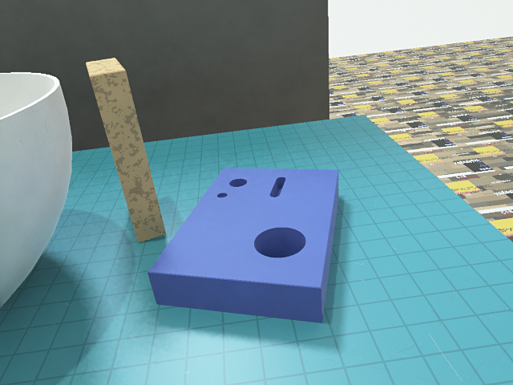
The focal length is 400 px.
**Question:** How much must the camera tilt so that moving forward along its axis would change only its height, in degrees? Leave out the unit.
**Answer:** 62

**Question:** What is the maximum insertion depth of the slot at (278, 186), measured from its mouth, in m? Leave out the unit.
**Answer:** 0.011

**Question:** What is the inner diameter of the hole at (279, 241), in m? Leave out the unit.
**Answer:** 0.035

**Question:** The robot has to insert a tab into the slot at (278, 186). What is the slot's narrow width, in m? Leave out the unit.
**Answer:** 0.008

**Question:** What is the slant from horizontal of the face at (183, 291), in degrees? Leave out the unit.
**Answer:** 90

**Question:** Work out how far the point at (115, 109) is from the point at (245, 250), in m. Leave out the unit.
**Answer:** 0.134

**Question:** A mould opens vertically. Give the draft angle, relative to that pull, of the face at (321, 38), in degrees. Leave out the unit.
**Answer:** 0

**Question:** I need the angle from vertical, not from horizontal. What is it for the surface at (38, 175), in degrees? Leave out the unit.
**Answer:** 9

